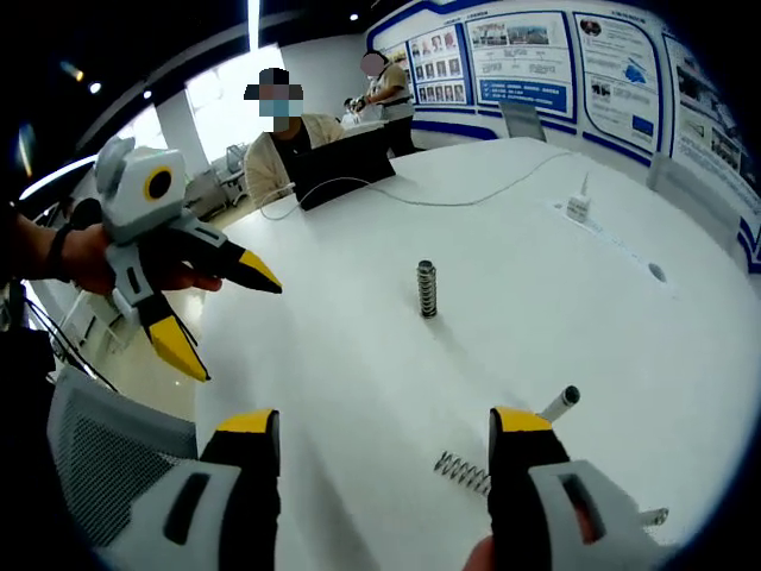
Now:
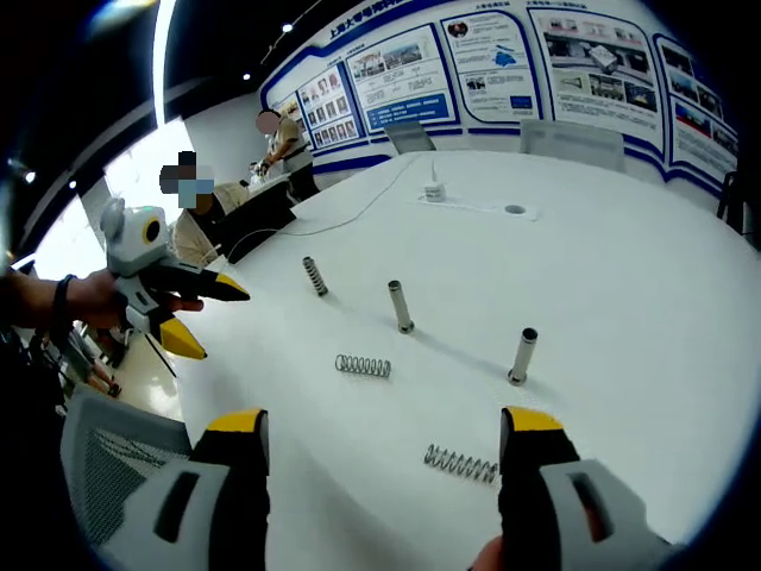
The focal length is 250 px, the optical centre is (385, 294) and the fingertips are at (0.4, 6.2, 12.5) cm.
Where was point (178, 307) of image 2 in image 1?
[190, 283]
